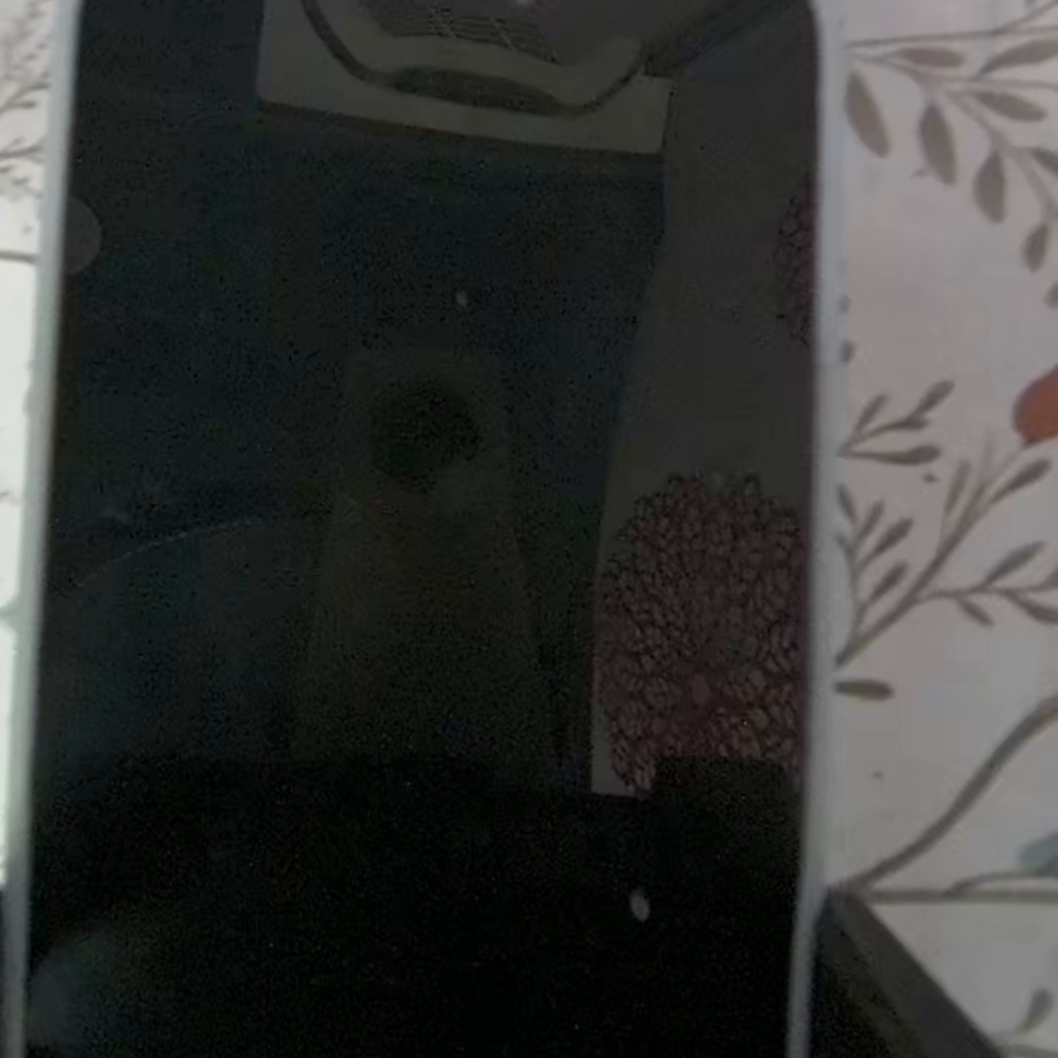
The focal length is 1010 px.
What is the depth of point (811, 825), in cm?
8.7
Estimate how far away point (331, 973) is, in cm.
8.7
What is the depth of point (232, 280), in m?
0.091
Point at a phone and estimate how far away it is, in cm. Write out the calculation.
Pixel: (410, 885)
Edges: (25, 591), (813, 608)
Size in the image = sqrt((813 - 25)**2 + (608 - 591)**2) = 788 px
Physical size ~ 7.0 cm
Depth = focal length * physical size / size in the image = 1010 * 7.0 / 788 = 9.0 cm
